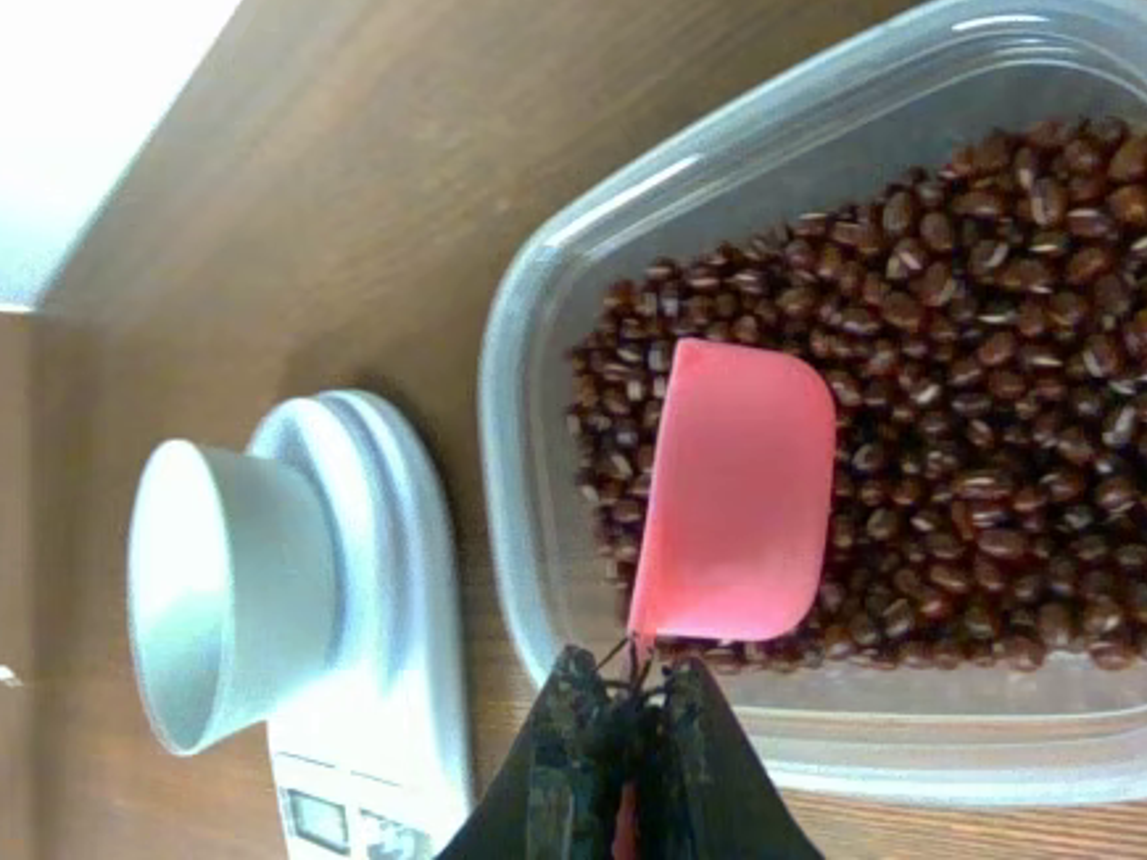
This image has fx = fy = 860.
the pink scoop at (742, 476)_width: 2 cm.
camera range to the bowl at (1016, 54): 12 cm.
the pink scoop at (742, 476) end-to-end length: 4 cm.
